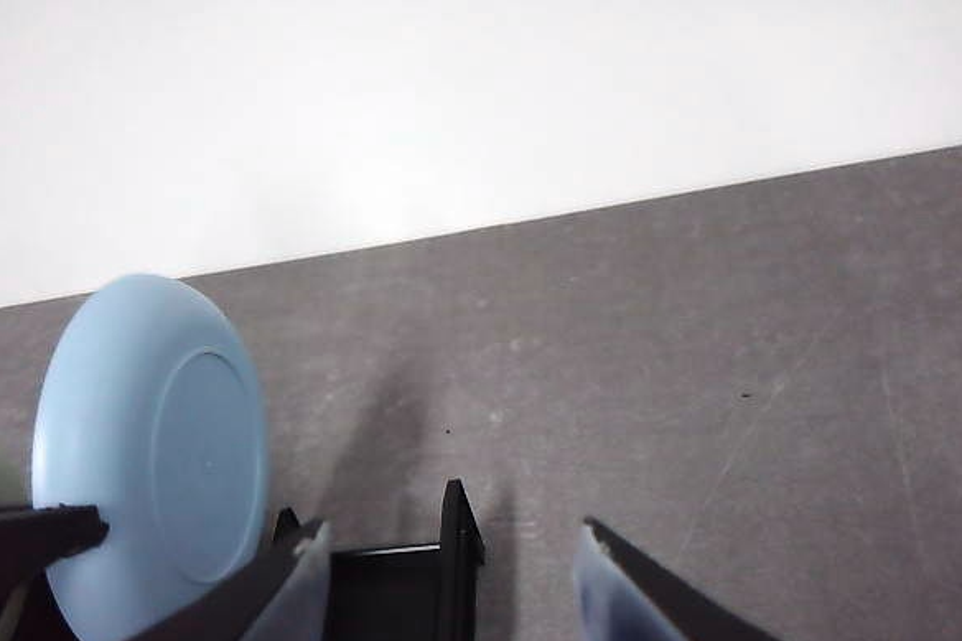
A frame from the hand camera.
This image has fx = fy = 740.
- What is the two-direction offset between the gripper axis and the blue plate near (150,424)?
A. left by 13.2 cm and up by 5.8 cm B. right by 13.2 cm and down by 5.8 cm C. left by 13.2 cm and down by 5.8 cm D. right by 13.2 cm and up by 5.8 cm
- C
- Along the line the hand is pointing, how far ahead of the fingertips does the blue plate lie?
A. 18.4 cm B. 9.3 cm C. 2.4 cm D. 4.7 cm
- A
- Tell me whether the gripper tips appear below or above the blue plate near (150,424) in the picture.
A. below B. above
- A
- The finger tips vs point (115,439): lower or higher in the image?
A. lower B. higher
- A
